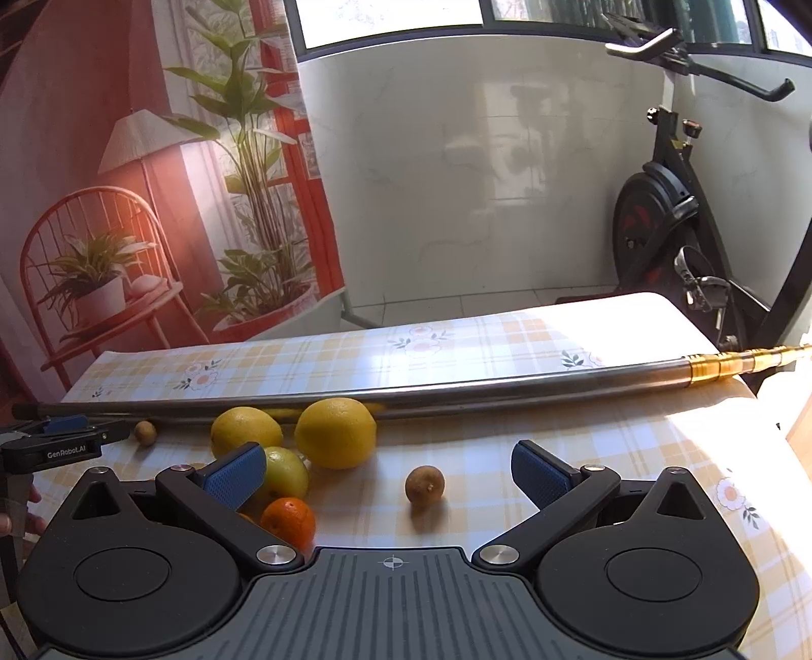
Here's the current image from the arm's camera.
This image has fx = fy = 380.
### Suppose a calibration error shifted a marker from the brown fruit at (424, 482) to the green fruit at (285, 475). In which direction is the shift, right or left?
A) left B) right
A) left

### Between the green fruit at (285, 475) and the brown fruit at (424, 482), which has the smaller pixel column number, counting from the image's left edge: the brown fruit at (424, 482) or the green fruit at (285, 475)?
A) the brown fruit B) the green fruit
B) the green fruit

